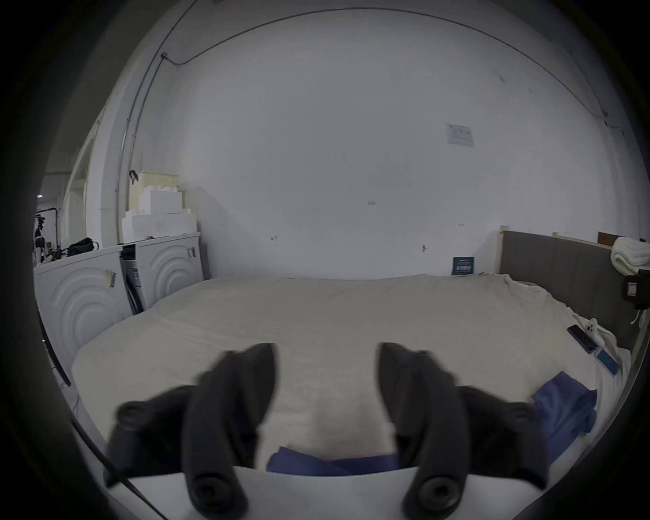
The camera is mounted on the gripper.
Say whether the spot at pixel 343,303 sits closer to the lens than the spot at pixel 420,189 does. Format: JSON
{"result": true}
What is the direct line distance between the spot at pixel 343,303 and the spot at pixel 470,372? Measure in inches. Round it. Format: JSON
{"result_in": 21}
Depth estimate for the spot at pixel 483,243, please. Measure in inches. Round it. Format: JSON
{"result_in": 41}
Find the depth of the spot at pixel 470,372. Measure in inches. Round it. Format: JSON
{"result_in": 12}
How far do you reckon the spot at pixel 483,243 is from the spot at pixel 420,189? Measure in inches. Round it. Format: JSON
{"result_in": 23}
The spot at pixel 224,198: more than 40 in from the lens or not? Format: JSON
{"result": true}
